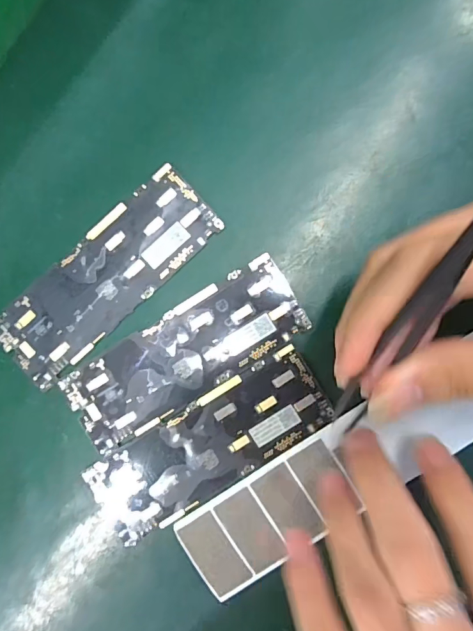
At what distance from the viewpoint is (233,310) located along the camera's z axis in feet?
0.699

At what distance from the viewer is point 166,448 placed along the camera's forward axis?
0.213 m

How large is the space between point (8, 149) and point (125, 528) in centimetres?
20.3

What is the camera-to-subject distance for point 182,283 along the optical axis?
0.215m

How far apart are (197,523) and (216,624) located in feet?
0.186

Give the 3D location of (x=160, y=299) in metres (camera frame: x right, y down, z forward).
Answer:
(-0.039, -0.008, 0.215)

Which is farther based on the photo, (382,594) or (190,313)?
(190,313)

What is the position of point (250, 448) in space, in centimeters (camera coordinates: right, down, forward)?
(0.7, 6.7, 21.2)

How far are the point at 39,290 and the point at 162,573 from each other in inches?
6.19

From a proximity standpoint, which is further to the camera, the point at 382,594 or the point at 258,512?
the point at 258,512

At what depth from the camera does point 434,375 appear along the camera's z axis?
0.468ft

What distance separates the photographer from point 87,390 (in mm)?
215

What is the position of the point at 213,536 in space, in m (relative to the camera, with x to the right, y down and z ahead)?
(-0.012, 0.111, 0.212)

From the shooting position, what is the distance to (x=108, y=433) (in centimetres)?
21.4

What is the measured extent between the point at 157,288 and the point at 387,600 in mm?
162

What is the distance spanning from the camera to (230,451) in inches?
8.36

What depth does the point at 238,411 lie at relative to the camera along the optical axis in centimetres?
21.3

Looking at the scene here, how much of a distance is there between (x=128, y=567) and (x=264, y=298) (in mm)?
152

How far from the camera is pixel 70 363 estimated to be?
21.6 cm

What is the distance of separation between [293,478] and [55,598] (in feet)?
0.446
